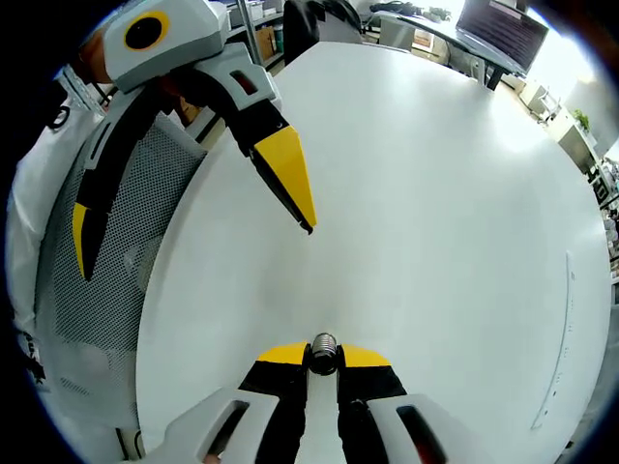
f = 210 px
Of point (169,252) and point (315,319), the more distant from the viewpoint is point (169,252).
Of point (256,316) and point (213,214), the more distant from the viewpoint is point (213,214).
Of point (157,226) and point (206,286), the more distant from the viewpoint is point (157,226).
